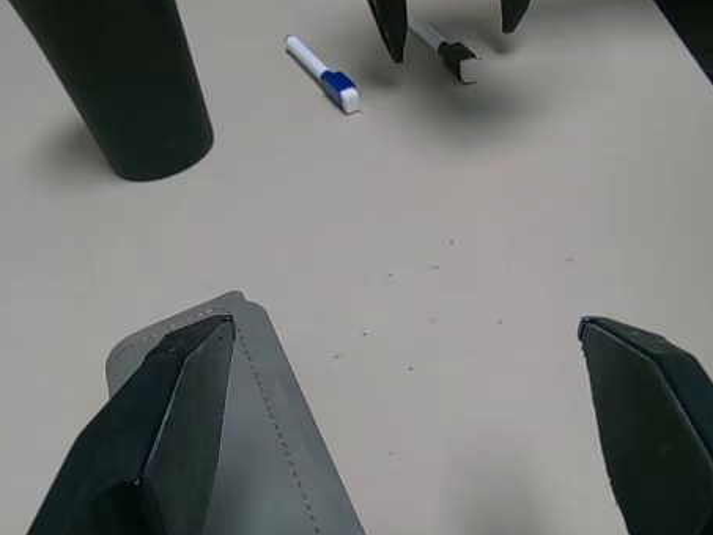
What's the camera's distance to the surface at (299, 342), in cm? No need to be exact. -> About 23 cm from the camera.
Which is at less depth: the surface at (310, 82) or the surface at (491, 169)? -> The closer one is the surface at (491, 169).
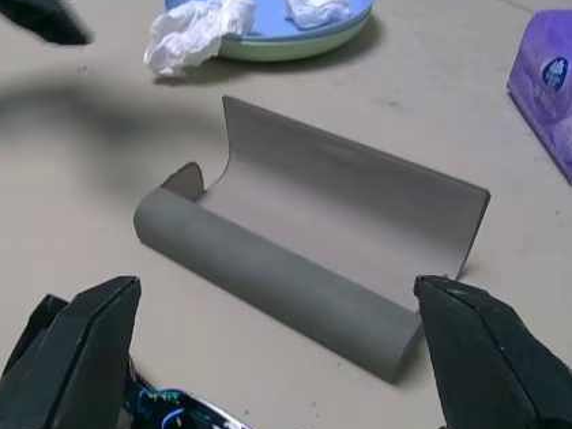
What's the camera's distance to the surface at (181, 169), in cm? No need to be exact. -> About 30 cm from the camera.
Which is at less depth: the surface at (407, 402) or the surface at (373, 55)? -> The closer one is the surface at (407, 402).
